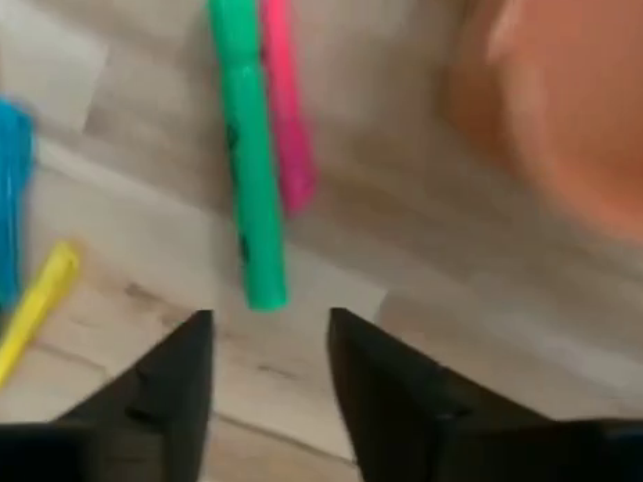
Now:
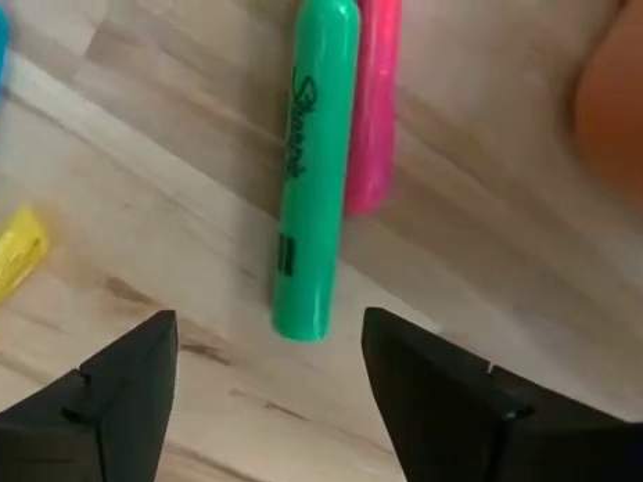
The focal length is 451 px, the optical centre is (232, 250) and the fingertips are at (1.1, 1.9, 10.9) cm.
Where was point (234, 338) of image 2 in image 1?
[224, 317]
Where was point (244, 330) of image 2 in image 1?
[229, 309]
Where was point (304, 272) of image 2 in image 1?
[259, 259]
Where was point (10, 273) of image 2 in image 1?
[57, 290]
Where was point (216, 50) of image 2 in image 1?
[173, 112]
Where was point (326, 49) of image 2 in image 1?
[241, 99]
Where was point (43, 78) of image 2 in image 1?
[58, 150]
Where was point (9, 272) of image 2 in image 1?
[56, 289]
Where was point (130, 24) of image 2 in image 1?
[110, 105]
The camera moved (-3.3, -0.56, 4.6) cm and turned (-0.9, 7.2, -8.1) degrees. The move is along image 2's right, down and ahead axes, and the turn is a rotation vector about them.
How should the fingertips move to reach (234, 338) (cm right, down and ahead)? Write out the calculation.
Same point in image 1: (224, 317)
Lens distortion: small
Corrected for the turn = (224, 317) rotated by (0.9, -7.2, 8.1) degrees = (158, 305)
Disparity in x = 158 − 234 = -76 px
Pixels from centre = 158 − 232 = -74 px
Depth = (focal length × move right − pixels from centre × move ahead) ÷ disparity = (451 × (-3.3) − (-74) × 4.6) ÷ (-76) = (-1488.3 − (-340.4)) ÷ (-76) = -1147.9 ÷ (-76) = 15.1 cm
Right of the camera = (x − centre x) × depth ÷ focal length = (234 − 232) × 15.1 ÷ 451 = 0.1 cm
Down from the camera = (y − centre y) × depth ÷ focal length = (338 − 250) × 15.1 ÷ 451 = 2.9 cm
Offset = (right, down, depth) − fingertips = (0.1, 2.9, 15.1) − (1.1, 1.9, 10.9) = (-1.0, 1.0, 4.2) cm
Would the fingertips close on that exact spot? no
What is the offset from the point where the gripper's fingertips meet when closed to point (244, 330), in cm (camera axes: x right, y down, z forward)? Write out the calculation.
Same point in image 1: (229, 309)
Lens distortion: small
Corrected for the turn = (229, 309) rotated by (0.9, -7.2, 8.1) degrees = (164, 297)
Disparity in x = 164 − 244 = -80 px
Pixels from centre = 164 − 232 = -68 px
Depth = (focal length × move right − pixels from centre × move ahead) ÷ disparity = (451 × (-3.3) − (-68) × 4.6) ÷ (-80) = (-1488.3 − (-312.8)) ÷ (-80) = -1175.5 ÷ (-80) = 14.7 cm
Right of the camera = (x − centre x) × depth ÷ focal length = (244 − 232) × 14.7 ÷ 451 = 0.4 cm
Down from the camera = (y − centre y) × depth ÷ focal length = (330 − 250) × 14.7 ÷ 451 = 2.6 cm
Offset = (right, down, depth) − fingertips = (0.4, 2.6, 14.7) − (1.1, 1.9, 10.9) = (-0.7, 0.7, 3.8) cm
Would the fingertips close on that exact spot? no
